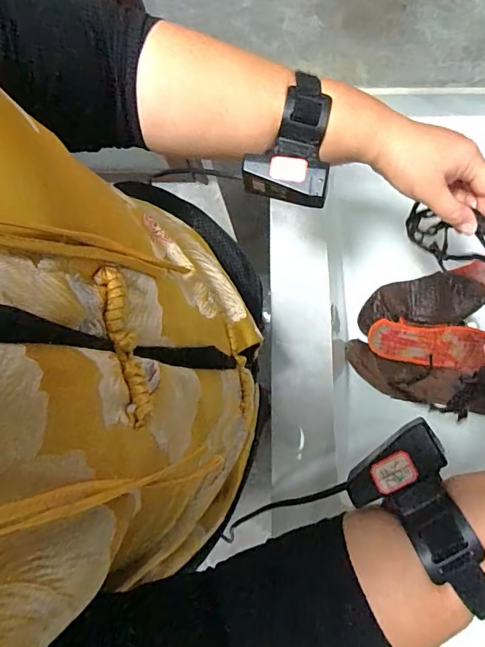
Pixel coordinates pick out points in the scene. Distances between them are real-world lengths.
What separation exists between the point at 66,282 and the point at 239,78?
0.681 feet

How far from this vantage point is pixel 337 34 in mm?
486

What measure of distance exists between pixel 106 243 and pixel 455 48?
1.668 ft

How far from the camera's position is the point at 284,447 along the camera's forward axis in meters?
0.55

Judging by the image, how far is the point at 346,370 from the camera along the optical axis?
0.65 meters

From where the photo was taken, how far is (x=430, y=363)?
664 millimetres

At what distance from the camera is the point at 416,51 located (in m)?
0.50

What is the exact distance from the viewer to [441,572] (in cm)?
26.3

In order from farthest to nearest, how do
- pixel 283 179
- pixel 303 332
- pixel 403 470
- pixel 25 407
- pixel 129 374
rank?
pixel 303 332 → pixel 283 179 → pixel 403 470 → pixel 129 374 → pixel 25 407

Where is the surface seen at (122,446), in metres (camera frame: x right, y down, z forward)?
(-0.055, 0.056, 0.223)

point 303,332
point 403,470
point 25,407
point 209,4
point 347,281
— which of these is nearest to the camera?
point 25,407

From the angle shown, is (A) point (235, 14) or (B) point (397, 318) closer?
(A) point (235, 14)

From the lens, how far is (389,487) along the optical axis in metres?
0.30

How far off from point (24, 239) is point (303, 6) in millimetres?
425

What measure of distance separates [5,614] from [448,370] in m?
0.63

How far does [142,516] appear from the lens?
251mm

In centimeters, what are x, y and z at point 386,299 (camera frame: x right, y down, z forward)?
(22.9, -3.9, 68.1)

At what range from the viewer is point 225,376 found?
0.36m

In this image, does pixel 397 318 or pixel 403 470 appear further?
pixel 397 318

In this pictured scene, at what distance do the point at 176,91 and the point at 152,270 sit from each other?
0.470ft

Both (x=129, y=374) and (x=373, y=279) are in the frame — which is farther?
(x=373, y=279)

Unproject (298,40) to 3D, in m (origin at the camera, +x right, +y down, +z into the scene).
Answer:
(0.067, -0.337, 0.496)

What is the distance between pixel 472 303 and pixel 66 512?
0.67 meters
